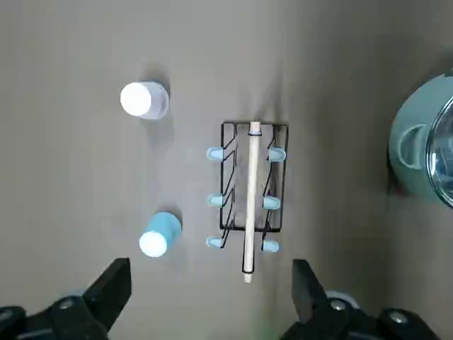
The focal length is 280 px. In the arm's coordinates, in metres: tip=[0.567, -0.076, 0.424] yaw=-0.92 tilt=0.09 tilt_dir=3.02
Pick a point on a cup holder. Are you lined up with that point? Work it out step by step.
Cup holder: pixel (251, 184)
Going straight down, the gripper lands at: (239, 159)
Error right in the picture ≈ 0.024 m
Error up in the picture ≈ -0.011 m
Picture right, in the arm's axes = (cos(yaw), sin(yaw)) = (cos(-0.92), sin(-0.92)) = (0.606, -0.796)
Picture up, in the arm's axes = (-sin(yaw), cos(yaw)) = (0.796, 0.606)
Move = error right × picture right + error up × picture up = 0.024 × (0.606, -0.796) + (-0.011) × (0.796, 0.606) = (0.006, -0.026) m
Target = tip + move = (0.567, -0.076) + (0.006, -0.026) = (0.573, -0.102) m
Distance to move = √(0.006² + (-0.026)²) = 0.027 m
Lined up (within 0.02 m)? 0.027 ≥ 0.02, so no
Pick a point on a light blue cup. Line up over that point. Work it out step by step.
Light blue cup: pixel (161, 234)
Going straight down, the gripper lands at: (239, 159)
Error right in the picture ≈ -0.147 m
Error up in the picture ≈ -0.133 m
Picture right, in the arm's axes = (cos(yaw), sin(yaw)) = (cos(-0.92), sin(-0.92)) = (0.606, -0.796)
Picture up, in the arm's axes = (-sin(yaw), cos(yaw)) = (0.796, 0.606)
Move = error right × picture right + error up × picture up = -0.147 × (0.606, -0.796) + (-0.133) × (0.796, 0.606) = (-0.195, 0.036) m
Target = tip + move = (0.567, -0.076) + (-0.195, 0.036) = (0.372, -0.040) m
Distance to move = √((-0.195)² + 0.036²) = 0.198 m
Lined up already (within 0.02 m)? 0.198 ≥ 0.02, so no
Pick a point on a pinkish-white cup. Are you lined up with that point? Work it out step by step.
Pinkish-white cup: pixel (145, 100)
Going straight down, the gripper lands at: (239, 159)
Error right in the picture ≈ -0.164 m
Error up in the picture ≈ 0.117 m
Picture right, in the arm's axes = (cos(yaw), sin(yaw)) = (cos(-0.92), sin(-0.92)) = (0.606, -0.796)
Picture up, in the arm's axes = (-sin(yaw), cos(yaw)) = (0.796, 0.606)
Move = error right × picture right + error up × picture up = -0.164 × (0.606, -0.796) + 0.117 × (0.796, 0.606) = (-0.006, 0.201) m
Target = tip + move = (0.567, -0.076) + (-0.006, 0.201) = (0.561, 0.125) m
Distance to move = √((-0.006)² + 0.201²) = 0.201 m
Lined up (within 0.02 m)? 0.201 ≥ 0.02, so no
